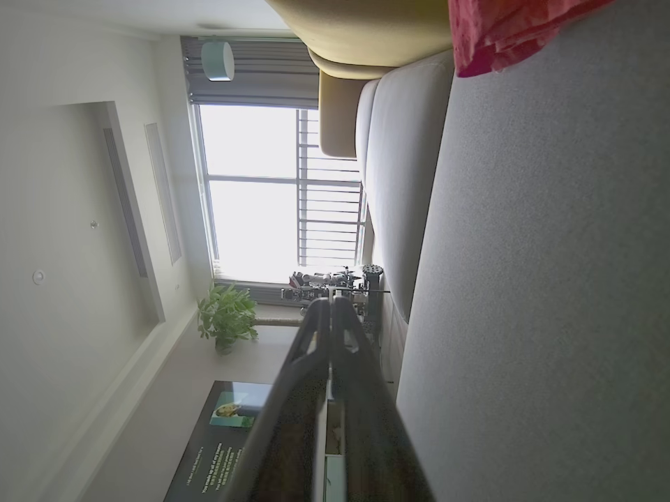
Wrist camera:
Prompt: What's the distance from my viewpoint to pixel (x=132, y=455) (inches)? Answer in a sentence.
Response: The depth of pixel (x=132, y=455) is 98 in.

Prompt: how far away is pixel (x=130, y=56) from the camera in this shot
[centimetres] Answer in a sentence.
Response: From the lens, pixel (x=130, y=56) is about 303 cm away.

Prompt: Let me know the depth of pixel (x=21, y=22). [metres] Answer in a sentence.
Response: In this image, the depth of pixel (x=21, y=22) is roughly 1.92 m.

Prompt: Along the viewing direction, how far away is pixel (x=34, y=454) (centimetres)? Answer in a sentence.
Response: In camera coordinates, pixel (x=34, y=454) has a depth of 193 cm.

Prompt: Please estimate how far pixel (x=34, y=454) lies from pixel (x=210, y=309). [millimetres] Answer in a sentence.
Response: In the real scene, pixel (x=34, y=454) and pixel (x=210, y=309) are separated by 1933 mm, point to point.

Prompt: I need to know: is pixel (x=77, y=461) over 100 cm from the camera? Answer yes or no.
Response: Yes

